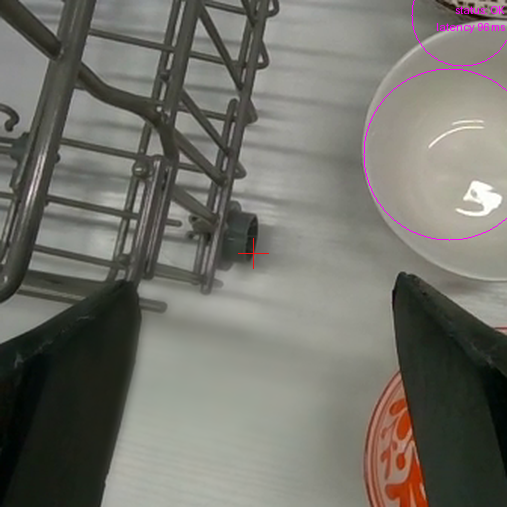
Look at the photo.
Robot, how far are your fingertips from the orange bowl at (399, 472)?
6.3 inches
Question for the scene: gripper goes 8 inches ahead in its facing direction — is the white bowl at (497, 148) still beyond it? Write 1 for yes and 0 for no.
0
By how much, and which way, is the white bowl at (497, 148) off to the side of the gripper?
right: 4.4 inches
